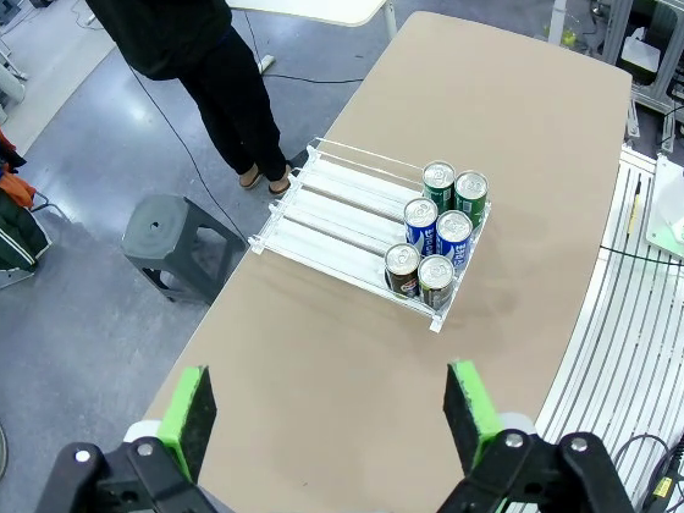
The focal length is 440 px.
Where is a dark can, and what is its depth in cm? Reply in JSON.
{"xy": [403, 257], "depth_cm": 63.2}
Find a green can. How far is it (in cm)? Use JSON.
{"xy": [470, 182], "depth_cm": 64.1}
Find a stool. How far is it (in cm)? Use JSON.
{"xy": [161, 241], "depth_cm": 147.9}
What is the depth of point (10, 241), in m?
1.753
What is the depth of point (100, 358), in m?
1.799
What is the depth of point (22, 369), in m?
1.841
